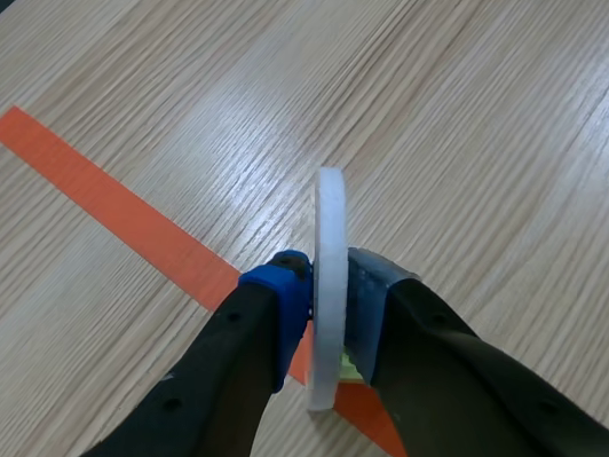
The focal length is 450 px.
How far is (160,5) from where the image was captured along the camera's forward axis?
263 mm

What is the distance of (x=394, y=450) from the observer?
0.156 m

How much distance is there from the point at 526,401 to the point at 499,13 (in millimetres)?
211

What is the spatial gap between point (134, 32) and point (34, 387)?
0.638ft

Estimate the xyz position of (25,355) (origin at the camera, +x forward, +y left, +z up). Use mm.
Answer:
(186, 121, -55)

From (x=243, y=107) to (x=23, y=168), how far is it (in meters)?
0.118

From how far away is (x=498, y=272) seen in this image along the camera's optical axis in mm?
178

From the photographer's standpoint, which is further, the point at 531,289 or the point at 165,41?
the point at 165,41

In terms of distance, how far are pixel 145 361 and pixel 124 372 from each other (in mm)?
10

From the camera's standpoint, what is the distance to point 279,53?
9.33 inches

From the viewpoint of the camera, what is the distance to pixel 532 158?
7.74 inches

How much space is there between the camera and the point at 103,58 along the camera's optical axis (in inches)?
9.88

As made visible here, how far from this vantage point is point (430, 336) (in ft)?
0.348

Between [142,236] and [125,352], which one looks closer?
[125,352]

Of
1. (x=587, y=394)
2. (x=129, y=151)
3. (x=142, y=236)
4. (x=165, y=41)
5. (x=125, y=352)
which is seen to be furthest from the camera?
(x=165, y=41)

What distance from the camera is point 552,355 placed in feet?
0.537

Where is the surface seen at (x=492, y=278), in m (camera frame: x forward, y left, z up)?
(0.178, -0.074, -0.020)

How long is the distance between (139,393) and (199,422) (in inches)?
4.43

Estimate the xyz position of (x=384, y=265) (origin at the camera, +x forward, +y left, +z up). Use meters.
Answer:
(0.146, -0.026, -0.012)

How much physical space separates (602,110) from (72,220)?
24.6 centimetres

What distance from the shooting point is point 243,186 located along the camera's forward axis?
0.207 metres

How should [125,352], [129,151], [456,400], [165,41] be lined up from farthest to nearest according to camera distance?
[165,41], [129,151], [125,352], [456,400]

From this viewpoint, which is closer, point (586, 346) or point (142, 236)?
point (586, 346)
